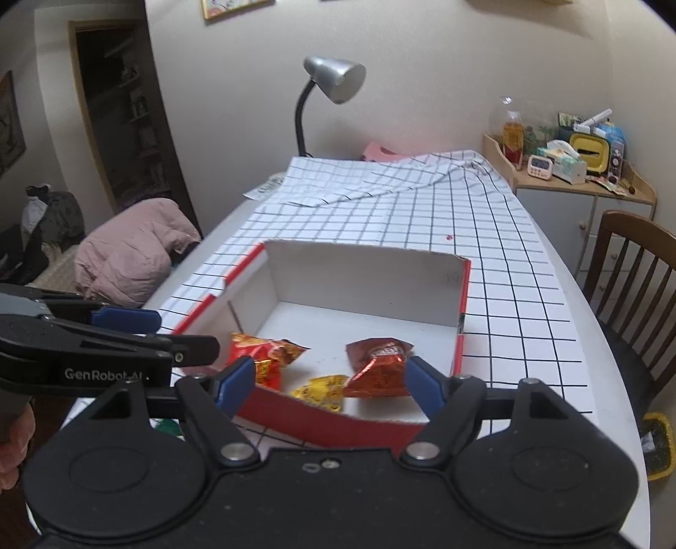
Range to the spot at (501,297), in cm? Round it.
~43 cm.

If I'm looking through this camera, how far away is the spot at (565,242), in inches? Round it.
~31 in.

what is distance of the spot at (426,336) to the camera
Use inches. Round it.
~16 in.

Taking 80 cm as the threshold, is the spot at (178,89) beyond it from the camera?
Yes.

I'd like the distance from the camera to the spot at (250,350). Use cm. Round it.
~33 cm.

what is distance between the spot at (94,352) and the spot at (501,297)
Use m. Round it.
~0.49 m.

